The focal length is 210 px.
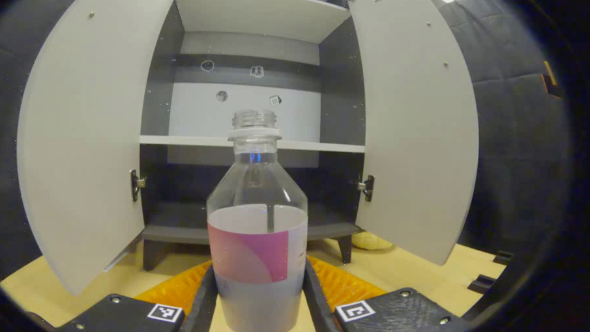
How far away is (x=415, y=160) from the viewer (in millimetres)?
326

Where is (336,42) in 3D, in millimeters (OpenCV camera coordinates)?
(151, -428, 540)

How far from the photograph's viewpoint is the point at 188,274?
0.353 ft

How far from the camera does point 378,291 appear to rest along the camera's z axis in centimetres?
9.0

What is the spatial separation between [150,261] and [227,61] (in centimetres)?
66.6

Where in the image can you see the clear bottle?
(256, 244)

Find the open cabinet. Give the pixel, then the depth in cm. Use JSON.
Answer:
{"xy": [260, 15], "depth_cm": 45.3}

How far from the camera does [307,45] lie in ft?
2.04

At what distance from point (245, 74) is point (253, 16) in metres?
0.22

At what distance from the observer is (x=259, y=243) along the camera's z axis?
94mm

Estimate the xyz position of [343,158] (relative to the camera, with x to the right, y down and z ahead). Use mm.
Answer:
(131, -22, 543)

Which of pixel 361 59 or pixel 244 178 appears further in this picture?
pixel 361 59

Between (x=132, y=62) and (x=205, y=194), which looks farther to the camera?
(x=205, y=194)

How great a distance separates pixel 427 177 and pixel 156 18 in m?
0.63

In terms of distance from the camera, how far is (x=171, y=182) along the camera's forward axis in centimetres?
53.6

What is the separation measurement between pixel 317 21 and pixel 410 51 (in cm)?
34.8

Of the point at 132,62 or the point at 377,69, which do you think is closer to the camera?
the point at 132,62

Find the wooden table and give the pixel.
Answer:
(410,273)

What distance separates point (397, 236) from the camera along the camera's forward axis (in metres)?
0.35

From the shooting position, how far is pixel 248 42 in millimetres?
556
